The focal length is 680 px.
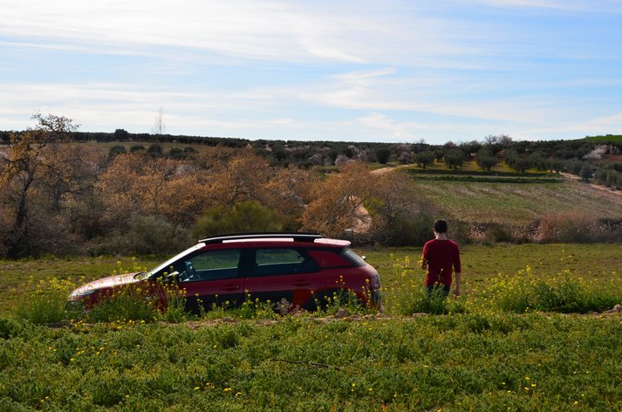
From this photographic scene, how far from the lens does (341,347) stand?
23.7 feet

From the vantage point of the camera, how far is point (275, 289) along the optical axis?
10190mm

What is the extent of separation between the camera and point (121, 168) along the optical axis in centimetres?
3769

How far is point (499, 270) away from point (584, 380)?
78.2ft

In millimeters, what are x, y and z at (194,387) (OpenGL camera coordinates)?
(-1088, -1686, -6326)

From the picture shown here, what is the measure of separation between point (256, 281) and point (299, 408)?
4.73 metres

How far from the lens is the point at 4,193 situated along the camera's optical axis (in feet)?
97.3

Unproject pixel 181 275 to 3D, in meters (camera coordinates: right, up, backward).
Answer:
(-2.01, -1.08, -10.56)

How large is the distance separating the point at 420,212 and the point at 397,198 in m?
1.73

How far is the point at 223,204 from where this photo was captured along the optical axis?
35327 millimetres

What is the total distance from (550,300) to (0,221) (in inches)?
979

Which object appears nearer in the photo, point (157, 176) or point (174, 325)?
point (174, 325)

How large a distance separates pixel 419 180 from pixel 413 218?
35144 mm

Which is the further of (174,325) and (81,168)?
(81,168)

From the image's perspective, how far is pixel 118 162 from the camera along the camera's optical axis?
3885 cm

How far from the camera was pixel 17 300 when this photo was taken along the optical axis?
17.7 m

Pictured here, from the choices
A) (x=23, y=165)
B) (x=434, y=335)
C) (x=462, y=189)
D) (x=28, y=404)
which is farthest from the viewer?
(x=462, y=189)

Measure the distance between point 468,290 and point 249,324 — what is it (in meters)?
14.8

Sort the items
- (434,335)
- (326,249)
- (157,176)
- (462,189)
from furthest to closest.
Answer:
(462,189) > (157,176) > (326,249) > (434,335)

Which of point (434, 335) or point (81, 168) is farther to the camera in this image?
point (81, 168)

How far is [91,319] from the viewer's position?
9372mm

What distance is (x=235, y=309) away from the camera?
382 inches

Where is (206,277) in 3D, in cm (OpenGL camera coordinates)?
(-164, -111, -1061)
